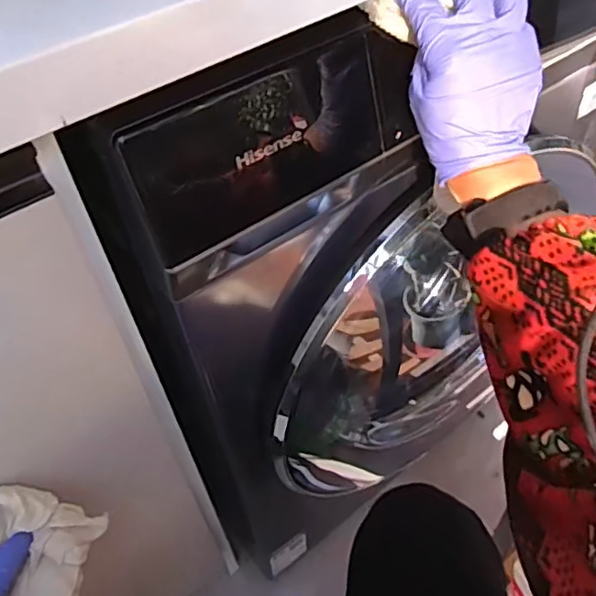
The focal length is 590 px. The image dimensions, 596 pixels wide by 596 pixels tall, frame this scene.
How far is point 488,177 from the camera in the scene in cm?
39.9

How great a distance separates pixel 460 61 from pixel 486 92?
27 mm

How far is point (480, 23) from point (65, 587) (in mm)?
511

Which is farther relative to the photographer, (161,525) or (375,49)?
(161,525)

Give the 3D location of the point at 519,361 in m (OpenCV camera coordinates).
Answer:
(0.142, 0.039, 0.385)

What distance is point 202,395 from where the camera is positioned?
1.865ft

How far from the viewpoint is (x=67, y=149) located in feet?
1.21

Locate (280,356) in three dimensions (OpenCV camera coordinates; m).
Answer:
(-0.017, 0.052, 0.559)

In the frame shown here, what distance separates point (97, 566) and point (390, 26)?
0.72 meters

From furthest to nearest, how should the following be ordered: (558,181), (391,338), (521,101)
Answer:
(391,338), (558,181), (521,101)

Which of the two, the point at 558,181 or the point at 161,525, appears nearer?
the point at 558,181

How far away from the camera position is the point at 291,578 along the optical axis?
1.01m

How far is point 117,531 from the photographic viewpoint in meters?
0.80

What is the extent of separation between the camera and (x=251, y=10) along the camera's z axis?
33.6 centimetres

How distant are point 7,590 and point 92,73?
1.286 feet

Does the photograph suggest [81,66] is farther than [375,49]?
No

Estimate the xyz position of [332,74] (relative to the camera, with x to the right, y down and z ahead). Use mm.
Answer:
(28, -185, 471)

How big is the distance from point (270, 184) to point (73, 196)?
0.713 ft

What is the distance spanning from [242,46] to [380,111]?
141 mm

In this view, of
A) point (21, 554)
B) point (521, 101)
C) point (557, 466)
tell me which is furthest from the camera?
point (21, 554)

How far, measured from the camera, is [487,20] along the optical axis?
0.38 meters

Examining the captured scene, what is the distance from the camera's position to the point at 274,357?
55.8 centimetres

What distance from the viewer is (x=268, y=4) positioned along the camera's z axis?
34.0 centimetres
